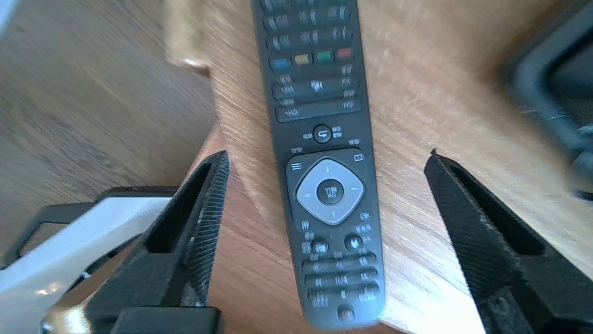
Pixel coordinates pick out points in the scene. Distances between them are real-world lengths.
The distance separating point (57, 17) and point (462, 109) is roughly 106 centimeters.
The camera is separated from point (398, 215) by 17 centimeters.
Comparing point (464, 24) and point (449, 321), the smaller distance from the camera belongs to point (464, 24).
The z-distance from the camera to point (57, 17) is 82 centimeters.
Seen from the camera, point (462, 109) lies at a depth of 16 centimeters.
Along the camera's viewing axis, point (44, 218) is 63 centimeters out.
